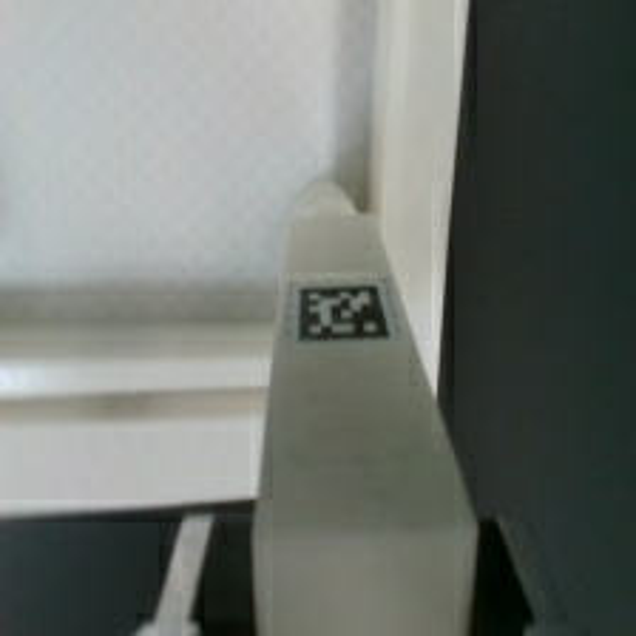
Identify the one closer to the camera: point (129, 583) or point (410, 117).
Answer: point (410, 117)
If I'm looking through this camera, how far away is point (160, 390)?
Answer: 17.3 centimeters
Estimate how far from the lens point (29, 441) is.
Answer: 16.5 centimeters
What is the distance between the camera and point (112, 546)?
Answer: 20.5 centimeters
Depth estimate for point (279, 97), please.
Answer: 18.1 centimeters
